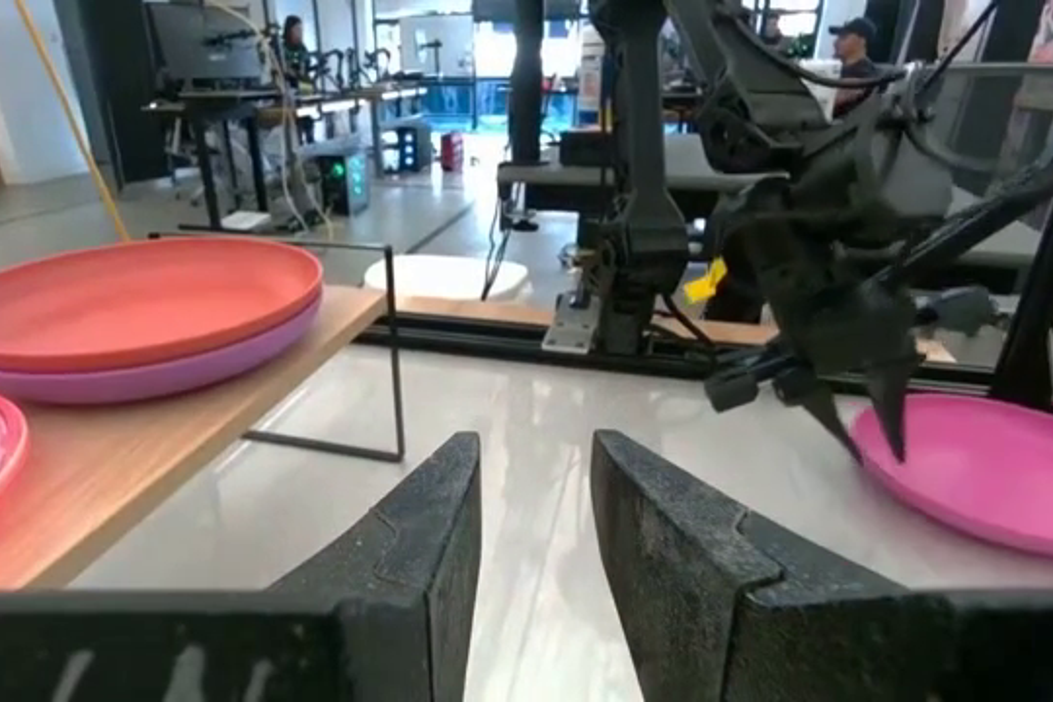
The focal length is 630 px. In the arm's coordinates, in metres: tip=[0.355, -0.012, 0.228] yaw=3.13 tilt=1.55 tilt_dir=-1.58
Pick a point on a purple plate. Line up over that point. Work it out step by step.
Purple plate: pixel (147, 381)
Where the gripper would land: below the picture
Error right in the picture ≈ -0.164 m
Error up in the picture ≈ 0.170 m
Picture right, in the arm's axes = (cos(yaw), sin(yaw)) = (cos(3.13), sin(3.13)) = (-1.000, 0.012)
Picture up, in the arm's axes = (-sin(yaw), cos(yaw)) = (-0.012, -1.000)
Move = error right × picture right + error up × picture up = -0.164 × (-1.000, 0.012) + 0.170 × (-0.012, -1.000) = (0.162, -0.172) m
New position = tip + move = (0.355, -0.012) + (0.162, -0.172) = (0.517, -0.184) m
Distance to move = √(0.162² + (-0.172)²) = 0.236 m
Lined up to begin with (within 0.02 m)? 0.236 ≥ 0.02, so no
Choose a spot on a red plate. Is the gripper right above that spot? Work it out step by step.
Red plate: pixel (123, 303)
Where the gripper would land: below the picture
Error right in the picture ≈ -0.243 m
Error up in the picture ≈ 0.297 m
Picture right, in the arm's axes = (cos(yaw), sin(yaw)) = (cos(3.13), sin(3.13)) = (-1.000, 0.012)
Picture up, in the arm's axes = (-sin(yaw), cos(yaw)) = (-0.012, -1.000)
Move = error right × picture right + error up × picture up = -0.243 × (-1.000, 0.012) + 0.297 × (-0.012, -1.000) = (0.239, -0.300) m
New position = tip + move = (0.355, -0.012) + (0.239, -0.300) = (0.594, -0.312) m
Distance to move = √(0.239² + (-0.300)²) = 0.384 m
Lined up (within 0.02 m)? 0.384 ≥ 0.02, so no
